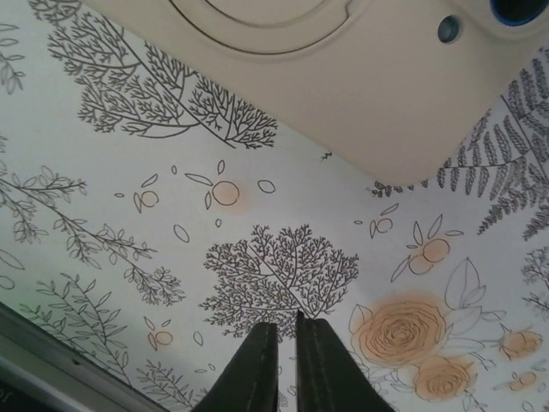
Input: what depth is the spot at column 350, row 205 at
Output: About 129 mm from the camera.
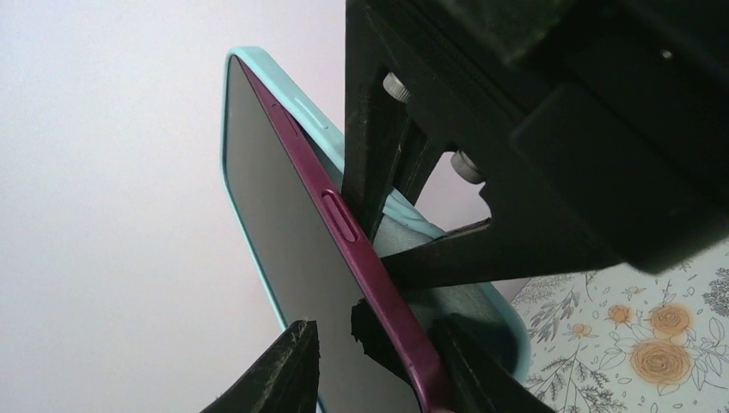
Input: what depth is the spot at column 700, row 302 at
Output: About 310 mm from the camera.
